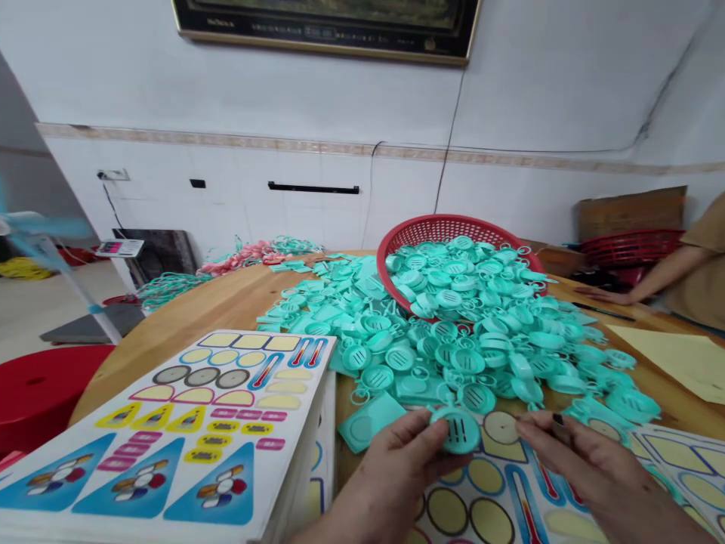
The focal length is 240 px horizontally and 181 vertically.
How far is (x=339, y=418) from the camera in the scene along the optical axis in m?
0.30

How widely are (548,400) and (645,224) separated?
176.8 cm

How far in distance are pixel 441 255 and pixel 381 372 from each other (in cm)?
34.7

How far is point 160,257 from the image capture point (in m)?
1.75

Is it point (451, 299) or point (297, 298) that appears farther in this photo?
point (297, 298)

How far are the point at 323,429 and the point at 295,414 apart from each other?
4.0cm

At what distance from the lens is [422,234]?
622mm

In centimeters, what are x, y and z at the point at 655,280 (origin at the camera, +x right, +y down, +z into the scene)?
(89.5, 3.5, 65.8)

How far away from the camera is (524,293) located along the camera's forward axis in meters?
0.46

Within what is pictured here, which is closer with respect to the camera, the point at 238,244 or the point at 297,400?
the point at 297,400

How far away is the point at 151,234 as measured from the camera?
1.71 metres

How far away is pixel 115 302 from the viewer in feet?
5.98

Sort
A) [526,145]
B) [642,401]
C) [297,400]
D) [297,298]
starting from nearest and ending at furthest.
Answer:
[297,400] < [642,401] < [297,298] < [526,145]

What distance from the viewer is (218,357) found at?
34.9 centimetres

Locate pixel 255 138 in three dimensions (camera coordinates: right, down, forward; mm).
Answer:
(-585, -980, 1395)

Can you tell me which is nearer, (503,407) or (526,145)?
(503,407)

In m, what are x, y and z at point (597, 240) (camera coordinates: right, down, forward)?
(1.541, -0.271, 1.452)

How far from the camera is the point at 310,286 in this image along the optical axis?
692mm

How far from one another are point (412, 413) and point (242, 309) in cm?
49.7

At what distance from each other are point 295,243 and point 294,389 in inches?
48.18

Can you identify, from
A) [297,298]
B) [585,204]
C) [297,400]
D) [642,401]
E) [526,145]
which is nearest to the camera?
[297,400]

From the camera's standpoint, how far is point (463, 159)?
56.18 inches

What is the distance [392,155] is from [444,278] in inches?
51.74
